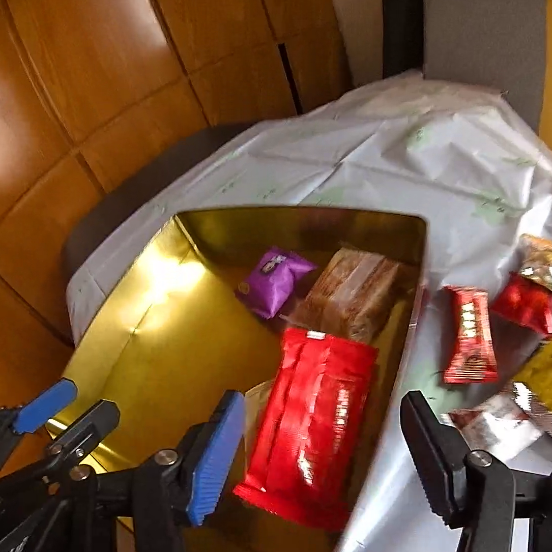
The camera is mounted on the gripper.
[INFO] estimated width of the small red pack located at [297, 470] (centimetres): 5.3
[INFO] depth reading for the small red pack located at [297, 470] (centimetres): 15.2
